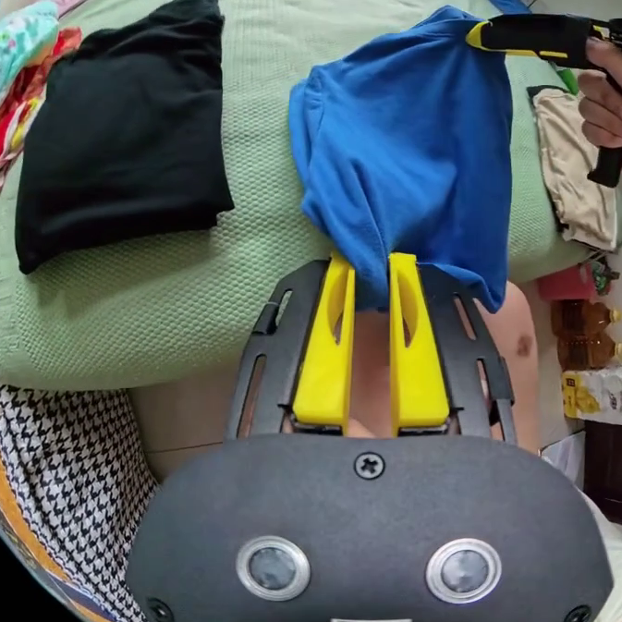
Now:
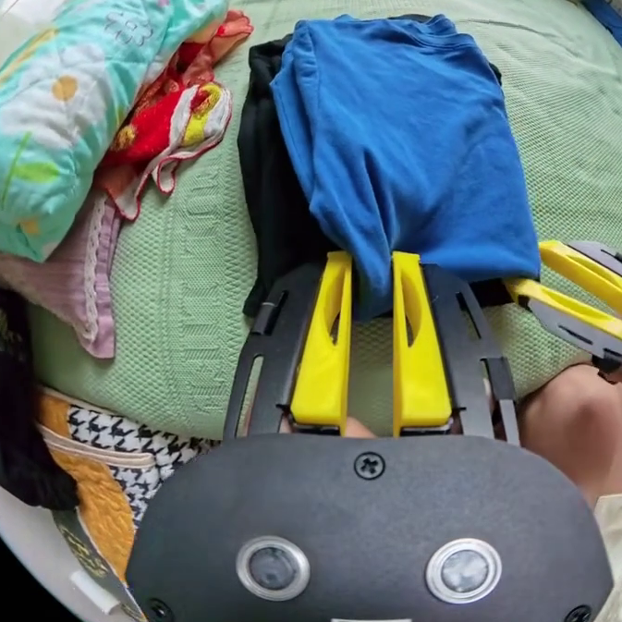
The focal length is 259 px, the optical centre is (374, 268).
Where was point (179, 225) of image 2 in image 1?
[4, 209]
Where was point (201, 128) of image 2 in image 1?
[21, 134]
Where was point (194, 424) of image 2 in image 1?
[11, 367]
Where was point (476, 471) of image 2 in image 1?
on the gripper
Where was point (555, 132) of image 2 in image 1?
[319, 63]
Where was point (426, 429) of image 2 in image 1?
on the gripper
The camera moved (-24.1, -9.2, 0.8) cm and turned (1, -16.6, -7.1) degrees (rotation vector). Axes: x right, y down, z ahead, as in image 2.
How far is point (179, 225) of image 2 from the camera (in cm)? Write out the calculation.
Same point in image 1: (4, 209)
Lens distortion: too large to triangulate
Depth: about 22.8 cm
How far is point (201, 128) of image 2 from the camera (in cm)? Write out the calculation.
Same point in image 1: (21, 134)
Lens distortion: too large to triangulate
Depth: about 23.2 cm
